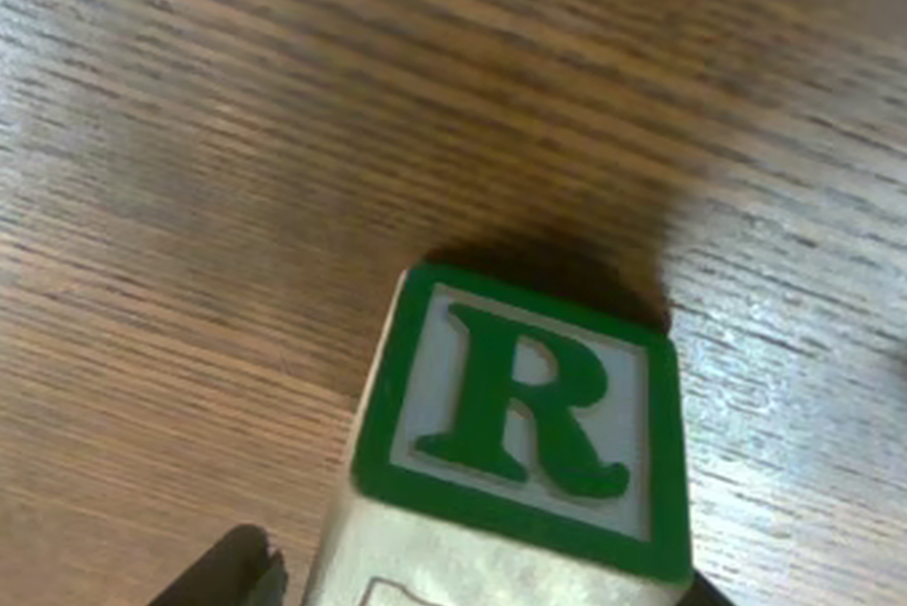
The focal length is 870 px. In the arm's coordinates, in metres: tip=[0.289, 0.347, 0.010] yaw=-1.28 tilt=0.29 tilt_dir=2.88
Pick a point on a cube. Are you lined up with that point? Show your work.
Cube: at (505, 551)
Spot straight below the gripper: (438, 574)
Error right in the picture ≈ 0.007 m
Error up in the picture ≈ 0.023 m
Picture right, in the arm's axes = (cos(yaw), sin(yaw)) = (cos(-1.28), sin(-1.28)) = (0.287, -0.958)
Picture up, in the arm's axes = (-sin(yaw), cos(yaw)) = (0.958, 0.287)
Move = error right * picture right + error up * picture up = 0.007 * (0.287, -0.958) + 0.023 * (0.958, 0.287) = (0.024, 0.000) m
Target = tip + move = (0.289, 0.347) + (0.024, 0.000) = (0.313, 0.347) m
Length of the move = sqrt(0.024^2 + 0.000^2) = 0.024 m
Lined up (within 0.02 m)? 0.024 >= 0.02, so no
